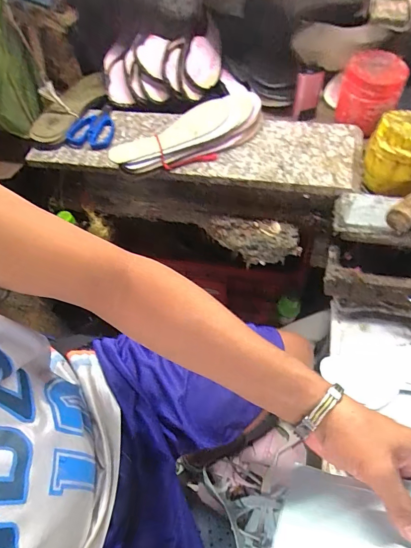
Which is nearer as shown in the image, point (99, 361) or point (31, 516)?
point (31, 516)

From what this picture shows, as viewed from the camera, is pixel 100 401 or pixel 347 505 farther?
pixel 100 401

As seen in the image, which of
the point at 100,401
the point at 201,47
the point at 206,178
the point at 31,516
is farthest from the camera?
the point at 201,47

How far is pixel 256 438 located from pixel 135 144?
777 millimetres

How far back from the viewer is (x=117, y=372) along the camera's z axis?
503 mm

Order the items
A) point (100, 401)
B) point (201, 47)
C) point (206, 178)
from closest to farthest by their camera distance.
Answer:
point (100, 401)
point (206, 178)
point (201, 47)

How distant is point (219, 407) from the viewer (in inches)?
20.92

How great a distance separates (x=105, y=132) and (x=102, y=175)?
3.35 inches

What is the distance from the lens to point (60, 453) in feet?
1.184

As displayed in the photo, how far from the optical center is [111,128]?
0.716 meters

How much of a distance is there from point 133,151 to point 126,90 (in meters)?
0.164

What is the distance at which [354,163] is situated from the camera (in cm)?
61.1

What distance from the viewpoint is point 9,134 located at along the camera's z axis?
84.2 centimetres

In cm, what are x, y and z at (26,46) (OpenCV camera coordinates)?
(-31.7, -40.2, 70.8)

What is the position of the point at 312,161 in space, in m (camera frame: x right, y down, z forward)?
(0.176, -0.182, 0.618)

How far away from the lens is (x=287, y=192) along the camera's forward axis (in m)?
0.609

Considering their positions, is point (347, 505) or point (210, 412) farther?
point (210, 412)

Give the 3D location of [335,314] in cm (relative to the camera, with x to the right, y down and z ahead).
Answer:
(23.4, 7.3, 65.2)

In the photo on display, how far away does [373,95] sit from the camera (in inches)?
24.24

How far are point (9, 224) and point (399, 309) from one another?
2.022ft

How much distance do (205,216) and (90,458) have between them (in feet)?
1.450

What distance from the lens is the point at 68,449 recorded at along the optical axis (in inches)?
14.61

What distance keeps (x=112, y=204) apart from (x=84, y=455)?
478 mm
